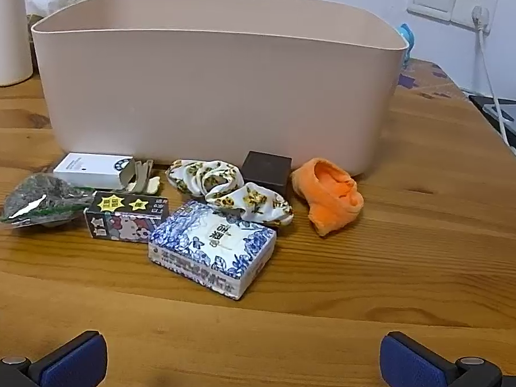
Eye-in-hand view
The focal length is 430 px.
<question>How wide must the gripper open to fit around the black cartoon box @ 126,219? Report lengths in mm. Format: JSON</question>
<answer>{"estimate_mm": 32}</answer>
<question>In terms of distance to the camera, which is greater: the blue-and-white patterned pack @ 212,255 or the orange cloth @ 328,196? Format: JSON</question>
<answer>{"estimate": "orange cloth"}</answer>
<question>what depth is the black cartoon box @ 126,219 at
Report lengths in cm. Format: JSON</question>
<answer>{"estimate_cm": 26.1}</answer>
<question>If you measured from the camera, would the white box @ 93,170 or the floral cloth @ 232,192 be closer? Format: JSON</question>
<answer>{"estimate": "floral cloth"}</answer>
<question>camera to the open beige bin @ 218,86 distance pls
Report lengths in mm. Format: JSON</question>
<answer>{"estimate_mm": 284}</answer>
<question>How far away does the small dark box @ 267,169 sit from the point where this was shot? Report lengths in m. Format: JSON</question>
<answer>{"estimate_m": 0.295}</answer>
